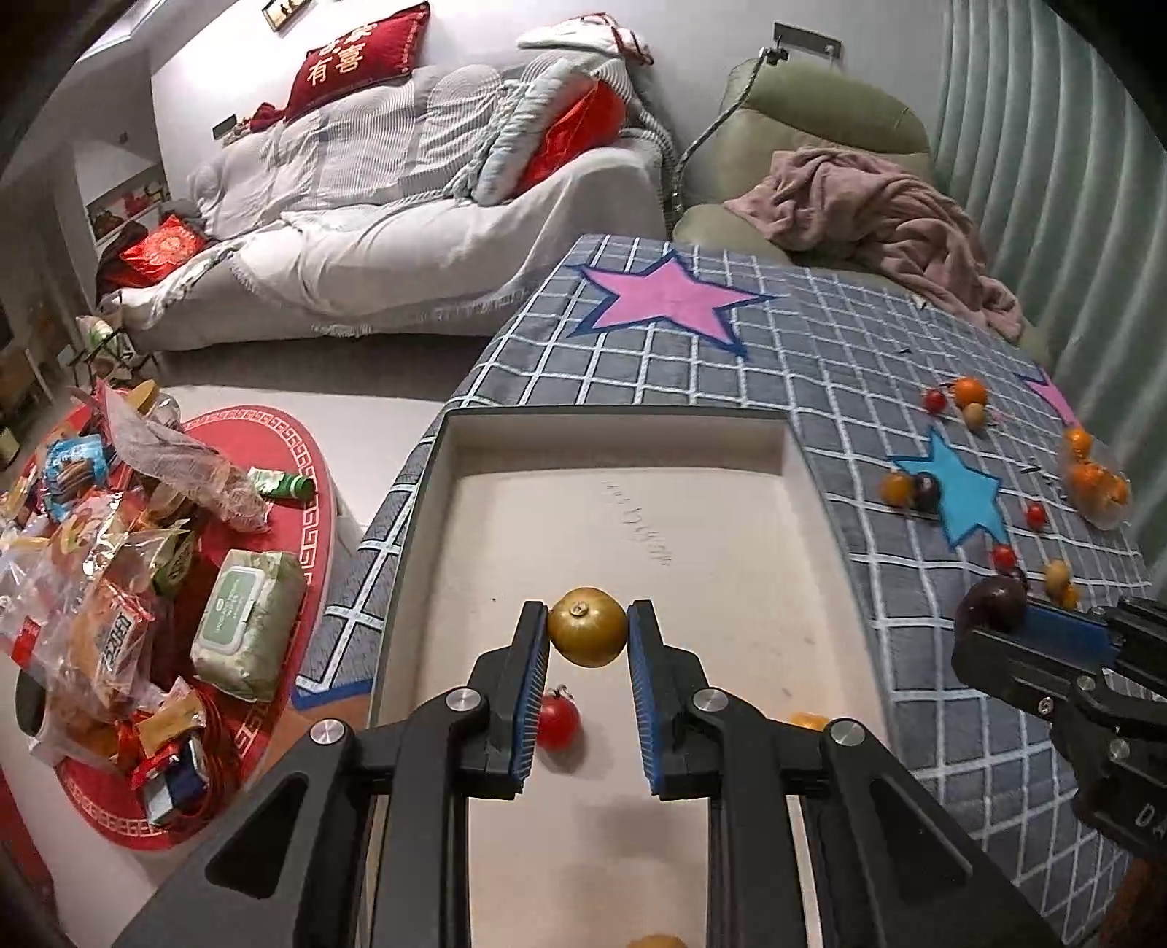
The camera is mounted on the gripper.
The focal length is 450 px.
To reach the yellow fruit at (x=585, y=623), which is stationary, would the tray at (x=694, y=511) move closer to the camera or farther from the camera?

closer

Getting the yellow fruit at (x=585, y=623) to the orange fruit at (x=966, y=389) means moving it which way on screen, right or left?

right

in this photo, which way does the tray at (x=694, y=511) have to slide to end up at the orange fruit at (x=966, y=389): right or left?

right

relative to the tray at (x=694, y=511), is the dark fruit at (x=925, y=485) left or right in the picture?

right

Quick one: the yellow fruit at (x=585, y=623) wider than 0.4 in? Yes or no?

yes

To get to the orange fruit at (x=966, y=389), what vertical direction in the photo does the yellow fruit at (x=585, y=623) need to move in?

up

